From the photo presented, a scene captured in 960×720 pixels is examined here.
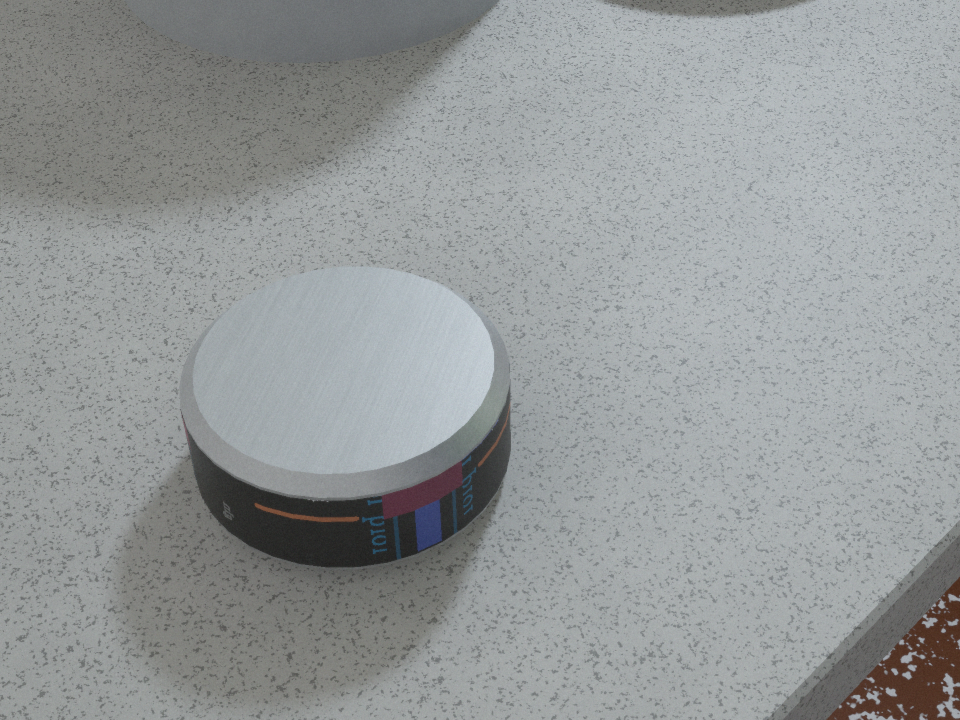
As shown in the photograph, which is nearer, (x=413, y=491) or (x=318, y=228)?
(x=413, y=491)

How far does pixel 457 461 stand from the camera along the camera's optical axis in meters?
0.37

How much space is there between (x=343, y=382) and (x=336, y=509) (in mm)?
36

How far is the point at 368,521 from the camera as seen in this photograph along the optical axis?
0.36m

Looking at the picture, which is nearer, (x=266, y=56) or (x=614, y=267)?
(x=614, y=267)

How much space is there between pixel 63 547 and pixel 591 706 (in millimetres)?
142

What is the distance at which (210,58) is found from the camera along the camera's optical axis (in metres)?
0.56

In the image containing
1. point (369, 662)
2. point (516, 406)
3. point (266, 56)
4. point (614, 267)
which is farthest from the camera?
point (266, 56)

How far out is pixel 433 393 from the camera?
1.238 feet

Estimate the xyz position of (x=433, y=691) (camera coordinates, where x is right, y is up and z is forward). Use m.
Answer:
(-0.011, -0.078, 0.355)

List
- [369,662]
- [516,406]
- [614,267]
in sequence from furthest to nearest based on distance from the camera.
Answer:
[614,267], [516,406], [369,662]

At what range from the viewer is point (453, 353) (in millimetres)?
388

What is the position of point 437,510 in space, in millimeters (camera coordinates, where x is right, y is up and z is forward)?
(-10, -37, 372)

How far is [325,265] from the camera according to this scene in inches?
18.48

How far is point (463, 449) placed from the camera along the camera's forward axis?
0.37 metres

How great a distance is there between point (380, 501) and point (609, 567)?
0.205ft

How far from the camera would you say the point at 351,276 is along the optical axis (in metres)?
0.41

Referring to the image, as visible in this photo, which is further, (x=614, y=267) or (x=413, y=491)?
(x=614, y=267)

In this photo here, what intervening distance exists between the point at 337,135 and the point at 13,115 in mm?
117

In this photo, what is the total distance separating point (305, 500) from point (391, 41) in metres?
0.25

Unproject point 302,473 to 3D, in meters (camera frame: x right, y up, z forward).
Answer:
(-0.042, -0.027, 0.359)

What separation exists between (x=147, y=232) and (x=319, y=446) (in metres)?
0.15

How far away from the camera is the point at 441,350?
389mm
